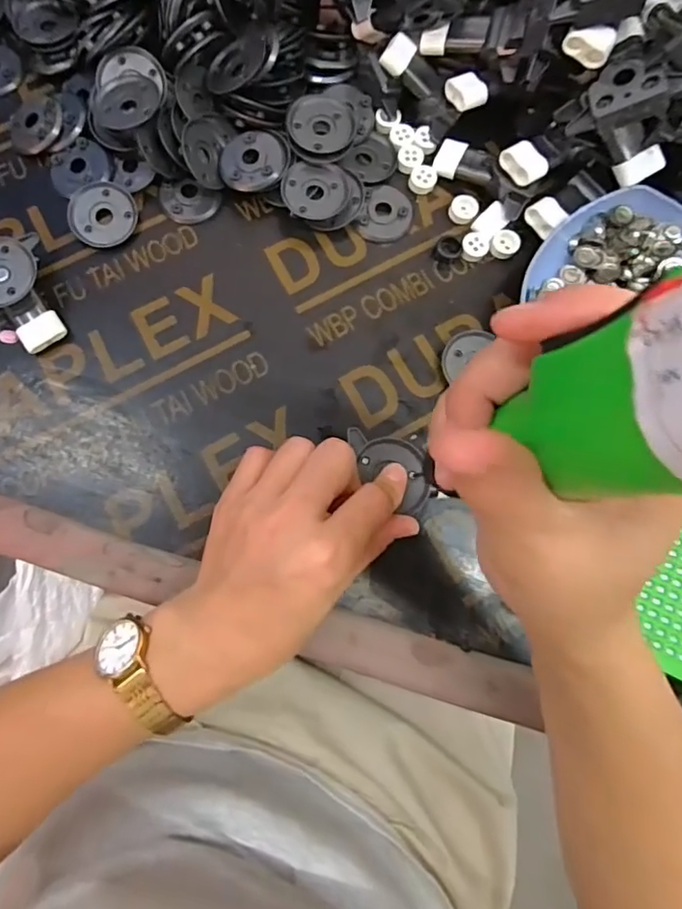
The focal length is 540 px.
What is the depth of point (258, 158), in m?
0.344
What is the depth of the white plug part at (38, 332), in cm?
32.9
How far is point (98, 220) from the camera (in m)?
0.349
